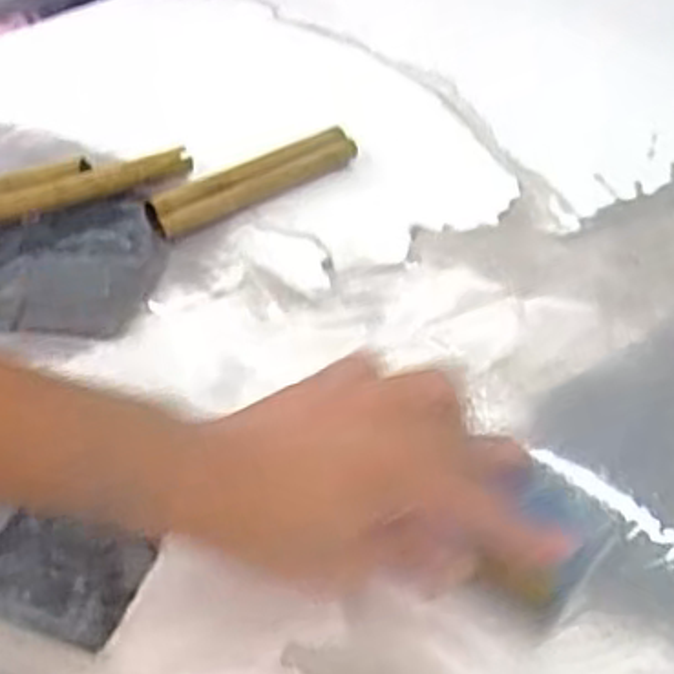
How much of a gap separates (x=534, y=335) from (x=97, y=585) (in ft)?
0.84

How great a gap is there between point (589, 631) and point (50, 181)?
390 mm

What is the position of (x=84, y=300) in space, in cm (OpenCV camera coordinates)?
(-13.9, -2.0, 59.5)

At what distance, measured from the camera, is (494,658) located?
0.45 metres

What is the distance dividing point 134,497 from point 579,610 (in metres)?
0.19

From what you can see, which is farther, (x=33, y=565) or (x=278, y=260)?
(x=278, y=260)

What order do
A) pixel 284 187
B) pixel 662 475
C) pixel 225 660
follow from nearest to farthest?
pixel 225 660 < pixel 662 475 < pixel 284 187

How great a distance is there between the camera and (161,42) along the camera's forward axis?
2.927 ft

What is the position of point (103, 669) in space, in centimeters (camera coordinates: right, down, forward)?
(-9.4, 13.4, 44.2)

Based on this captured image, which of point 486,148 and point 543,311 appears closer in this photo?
point 543,311

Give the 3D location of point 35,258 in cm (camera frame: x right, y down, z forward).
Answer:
(-17.6, -4.6, 62.3)

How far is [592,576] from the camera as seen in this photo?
0.48m

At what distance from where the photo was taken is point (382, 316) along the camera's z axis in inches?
23.28

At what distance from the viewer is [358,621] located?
1.506 ft

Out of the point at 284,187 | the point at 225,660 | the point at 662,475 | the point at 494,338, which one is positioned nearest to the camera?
the point at 225,660

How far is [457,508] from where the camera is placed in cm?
43.1

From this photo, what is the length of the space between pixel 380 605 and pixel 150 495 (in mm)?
118

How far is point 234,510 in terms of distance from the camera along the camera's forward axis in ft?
1.34

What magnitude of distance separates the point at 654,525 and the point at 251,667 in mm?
185

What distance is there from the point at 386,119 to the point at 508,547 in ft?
1.23

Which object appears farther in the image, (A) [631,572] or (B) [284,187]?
(B) [284,187]

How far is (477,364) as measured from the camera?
0.57 meters

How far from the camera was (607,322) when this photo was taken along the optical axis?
0.59m
